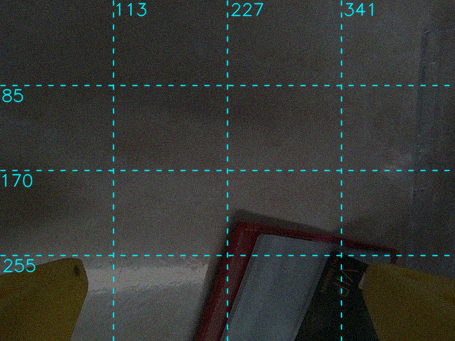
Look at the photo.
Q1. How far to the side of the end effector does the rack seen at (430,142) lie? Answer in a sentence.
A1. The left-right offset of the rack seen at (430,142) with respect to the end effector is 163 mm to the right.

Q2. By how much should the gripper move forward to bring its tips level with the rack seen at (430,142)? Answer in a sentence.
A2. In the gripper's forward direction, the gap from the tips to the rack seen at (430,142) measures 140 mm.

